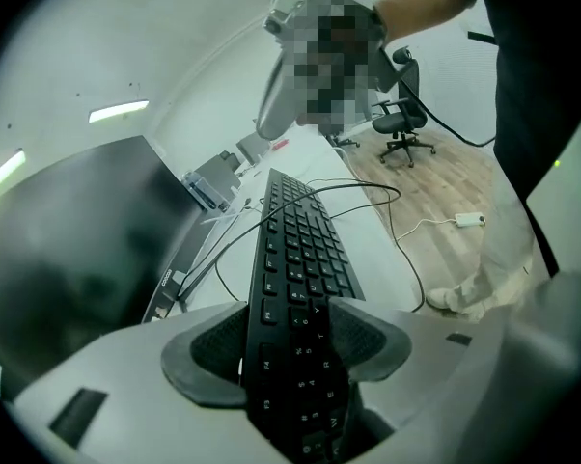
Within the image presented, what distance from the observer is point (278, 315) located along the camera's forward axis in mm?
101

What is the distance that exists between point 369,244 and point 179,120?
426.6 cm

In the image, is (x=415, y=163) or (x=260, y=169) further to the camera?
(x=415, y=163)

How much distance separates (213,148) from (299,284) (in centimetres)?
388.0

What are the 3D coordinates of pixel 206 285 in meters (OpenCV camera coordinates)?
(-0.228, 0.145, 0.348)

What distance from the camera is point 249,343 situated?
3.20 inches

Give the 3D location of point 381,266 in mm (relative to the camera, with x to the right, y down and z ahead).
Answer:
(117, 45, 168)

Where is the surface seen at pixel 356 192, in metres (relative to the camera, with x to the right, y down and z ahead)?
(0.140, -0.083, 0.286)

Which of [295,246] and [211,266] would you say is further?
[211,266]

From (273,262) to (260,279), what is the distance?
19mm

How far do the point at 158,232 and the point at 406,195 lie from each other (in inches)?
65.66

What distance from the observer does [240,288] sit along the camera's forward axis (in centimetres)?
27.7

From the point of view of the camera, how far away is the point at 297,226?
17.1cm

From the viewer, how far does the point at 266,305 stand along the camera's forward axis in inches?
4.03

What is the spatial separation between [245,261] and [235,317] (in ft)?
0.836

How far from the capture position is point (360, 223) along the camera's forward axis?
0.232 meters

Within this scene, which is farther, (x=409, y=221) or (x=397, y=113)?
(x=397, y=113)

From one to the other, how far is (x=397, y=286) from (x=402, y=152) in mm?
2242

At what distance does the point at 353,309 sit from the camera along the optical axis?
0.290 feet

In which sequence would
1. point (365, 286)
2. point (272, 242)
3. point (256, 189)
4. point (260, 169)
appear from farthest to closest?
point (260, 169) > point (256, 189) > point (365, 286) > point (272, 242)

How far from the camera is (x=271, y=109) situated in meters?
0.098

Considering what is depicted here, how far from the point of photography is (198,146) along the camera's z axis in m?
2.807

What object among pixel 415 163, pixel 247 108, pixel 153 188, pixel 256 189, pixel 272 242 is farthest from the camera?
pixel 247 108
